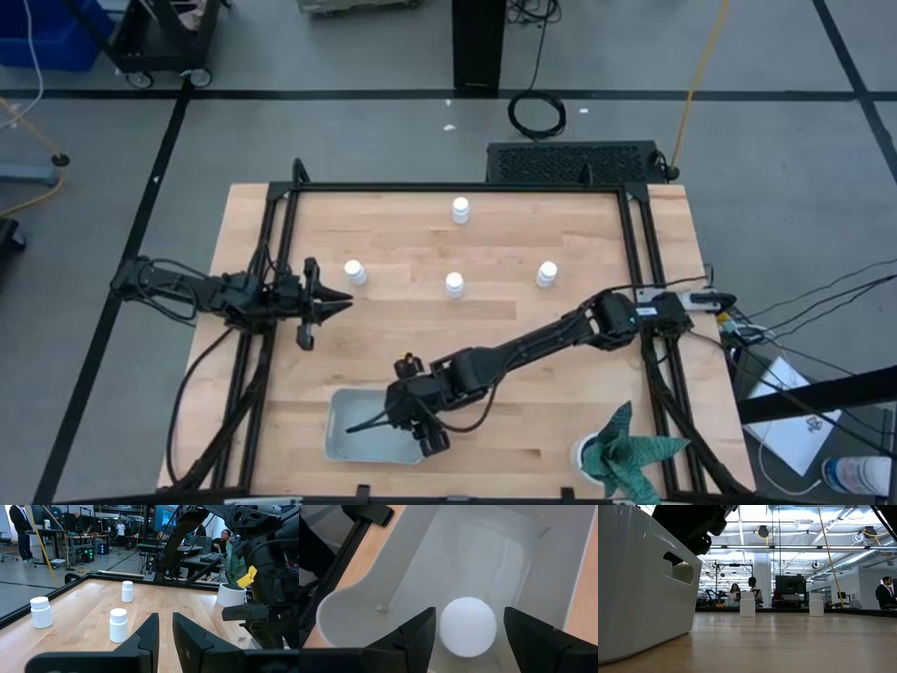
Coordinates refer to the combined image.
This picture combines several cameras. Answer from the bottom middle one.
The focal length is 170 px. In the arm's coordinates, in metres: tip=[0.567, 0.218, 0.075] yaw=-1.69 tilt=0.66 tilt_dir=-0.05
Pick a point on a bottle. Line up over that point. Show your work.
Bottle: at (468, 627)
Going straight down, the gripper lands at: (469, 613)
Error right in the picture ~ -0.001 m
Error up in the picture ~ -0.009 m
Picture right, in the arm's axes = (cos(yaw), sin(yaw)) = (cos(-1.69), sin(-1.69)) = (-0.119, -0.993)
Picture up, in the arm's axes = (-sin(yaw), cos(yaw)) = (0.993, -0.119)
Move = error right * picture right + error up * picture up = -0.001 * (-0.119, -0.993) + (-0.009) * (0.993, -0.119) = (-0.009, 0.002) m
Goal = tip + move = (0.567, 0.218) + (-0.009, 0.002) = (0.558, 0.220) m
Length of the move = sqrt((-0.009)**2 + 0.002**2) = 0.009 m
Lined up to begin with (within 0.02 m)? 0.009 < 0.02, so yes
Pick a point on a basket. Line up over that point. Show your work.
Basket: at (415, 578)
Going straight down, the gripper lands at: (469, 613)
Error right in the picture ~ -0.055 m
Error up in the picture ~ 0.046 m
Picture right, in the arm's axes = (cos(yaw), sin(yaw)) = (cos(-1.69), sin(-1.69)) = (-0.119, -0.993)
Picture up, in the arm's axes = (-sin(yaw), cos(yaw)) = (0.993, -0.119)
Move = error right * picture right + error up * picture up = -0.055 * (-0.119, -0.993) + 0.046 * (0.993, -0.119) = (0.052, 0.049) m
Goal = tip + move = (0.567, 0.218) + (0.052, 0.049) = (0.619, 0.267) m
Length of the move = sqrt(0.052**2 + 0.049**2) = 0.071 m
Lined up to begin with (within 0.02 m)? 0.071 >= 0.02, so no
